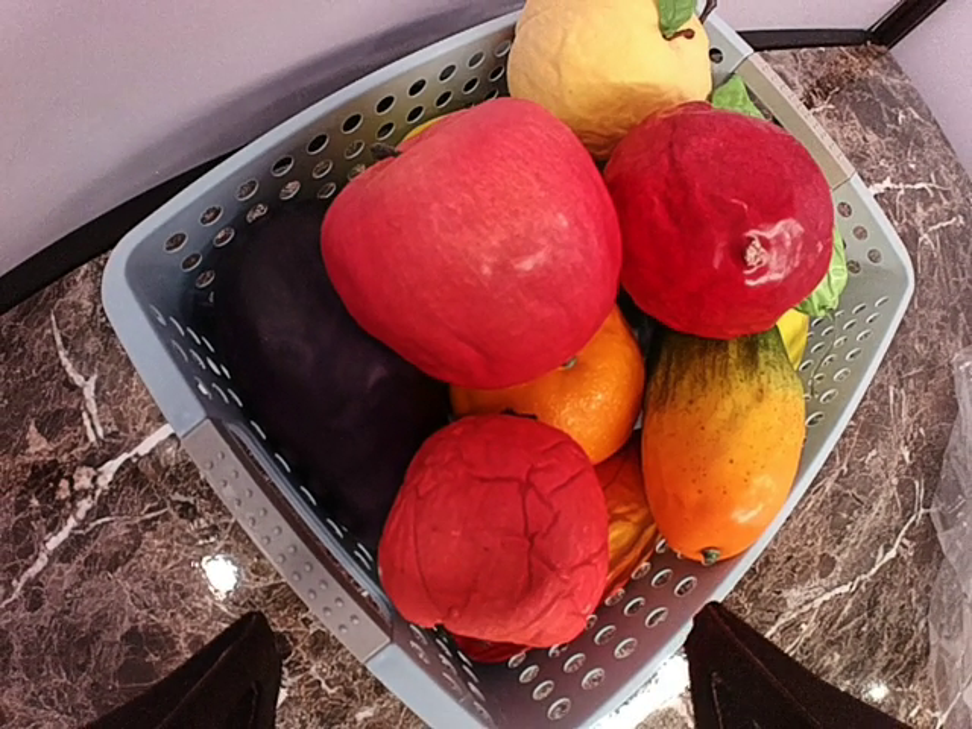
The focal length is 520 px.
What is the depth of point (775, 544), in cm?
24.4
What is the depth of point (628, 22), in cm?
13.4
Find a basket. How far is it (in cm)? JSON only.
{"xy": [275, 524], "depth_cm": 12.7}
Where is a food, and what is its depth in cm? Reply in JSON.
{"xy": [501, 524], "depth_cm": 11.7}
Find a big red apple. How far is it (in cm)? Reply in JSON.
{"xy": [473, 245], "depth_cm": 10.2}
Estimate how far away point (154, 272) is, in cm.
14.8
